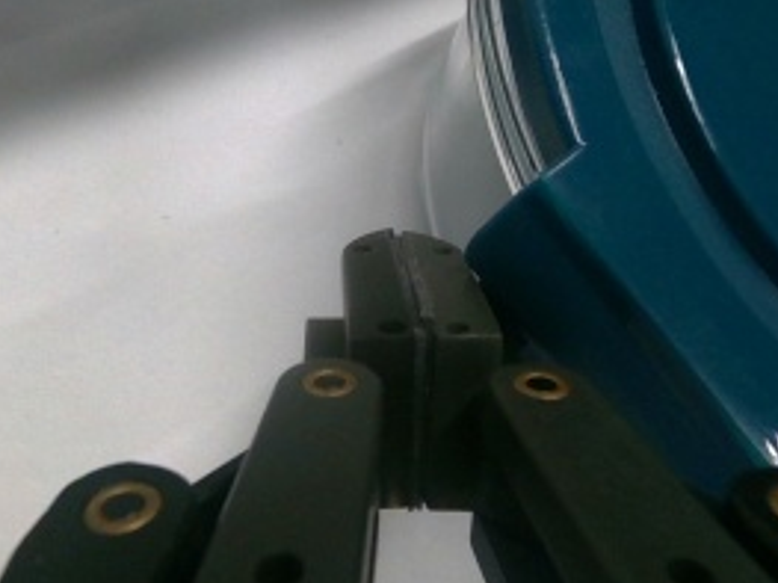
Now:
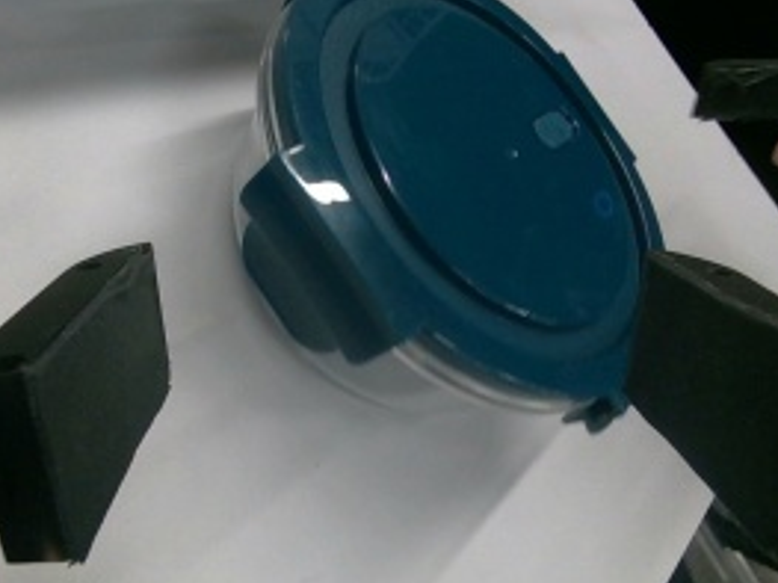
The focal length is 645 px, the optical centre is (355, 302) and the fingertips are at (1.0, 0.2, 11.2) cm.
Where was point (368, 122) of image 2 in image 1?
[678, 47]
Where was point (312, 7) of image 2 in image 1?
out of view
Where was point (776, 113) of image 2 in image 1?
out of view
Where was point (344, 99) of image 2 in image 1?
[631, 8]
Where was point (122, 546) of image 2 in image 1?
out of view
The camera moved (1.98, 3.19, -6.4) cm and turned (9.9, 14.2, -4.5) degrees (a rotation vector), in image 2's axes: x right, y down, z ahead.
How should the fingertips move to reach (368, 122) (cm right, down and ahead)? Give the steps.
Match in image 1: (678, 47)
Lens distortion: small
Corrected for the turn = (678, 47) rotated by (-9.9, -14.2, 4.5) degrees = (499, 201)
Parallax in x = 499 - 368 = 131 px
Pixels from centre = 499 - 355 = 144 px
Depth = (focal length × move right - pixels from centre × move ahead) / parallax = (645 × 1.98 - 144 × (-6.4)) / 131 = (1277.1 - (-921.6)) / 131 = 2198.7 / 131 = 16.8 cm
Right of the camera = (x - centre x) × depth / focal length = (368 - 355) × 16.8 / 645 = 0.3 cm
Down from the camera = (y - centre y) × depth / focal length = (122 - 302) × 16.8 / 645 = -4.7 cm
From the fingertips = (right, down, depth) - fingertips = (0.3, -4.7, 16.8) - (1.0, 0.2, 11.2) = (-0.7, -4.9, 5.6) cm
Between the fingers? no
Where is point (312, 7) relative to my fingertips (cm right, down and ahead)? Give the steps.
Match in image 1: out of view, so can't triangulate
Depth by eye ≈ 16.8 cm
Right of the camera = (x - centre x) × depth / focal length = (312 - 355) × 16.8 / 645 = -1.1 cm
Down from the camera = (y - centre y) × depth / focal length = (7 - 302) × 16.8 / 645 = -7.7 cm
From the fingertips = (right, down, depth) - fingertips = (-1.1, -7.7, 16.8) - (1.0, 0.2, 11.2) = (-2.1, -7.9, 5.6) cm
Between the fingers? no
